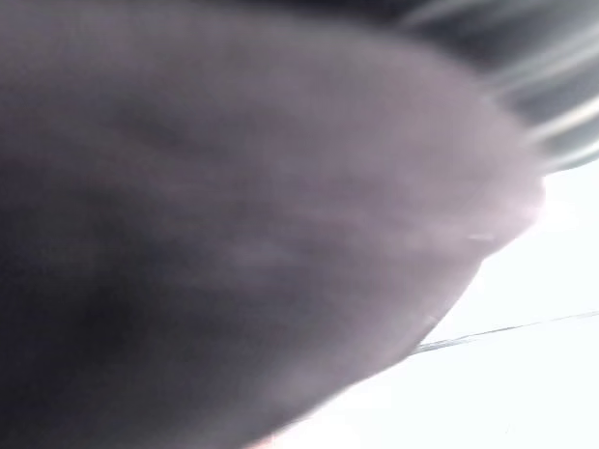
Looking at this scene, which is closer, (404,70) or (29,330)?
(29,330)

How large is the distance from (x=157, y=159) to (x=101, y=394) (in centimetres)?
5.6

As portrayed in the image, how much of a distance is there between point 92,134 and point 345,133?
65 millimetres

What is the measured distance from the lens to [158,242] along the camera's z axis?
74 millimetres

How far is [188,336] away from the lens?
7.4 cm

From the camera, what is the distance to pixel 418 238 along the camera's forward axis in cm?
10.4

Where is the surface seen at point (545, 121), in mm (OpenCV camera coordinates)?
(92, -39, 108)

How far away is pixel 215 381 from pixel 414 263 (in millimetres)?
74

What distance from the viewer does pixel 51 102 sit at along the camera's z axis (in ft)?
0.222

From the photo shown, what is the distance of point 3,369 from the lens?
0.204 feet

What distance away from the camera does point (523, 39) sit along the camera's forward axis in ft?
0.289

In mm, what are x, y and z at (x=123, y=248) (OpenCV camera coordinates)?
(-43, 6, 73)

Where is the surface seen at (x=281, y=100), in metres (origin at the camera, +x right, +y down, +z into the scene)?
(-0.005, -0.034, 0.081)

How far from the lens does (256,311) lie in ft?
0.262

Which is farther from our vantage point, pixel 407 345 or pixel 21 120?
pixel 407 345

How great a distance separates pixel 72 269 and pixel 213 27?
0.068 metres

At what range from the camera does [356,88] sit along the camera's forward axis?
0.087 metres

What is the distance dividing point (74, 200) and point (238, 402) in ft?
0.208

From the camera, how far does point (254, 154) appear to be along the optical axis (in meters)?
0.081

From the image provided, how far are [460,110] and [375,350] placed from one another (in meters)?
0.085
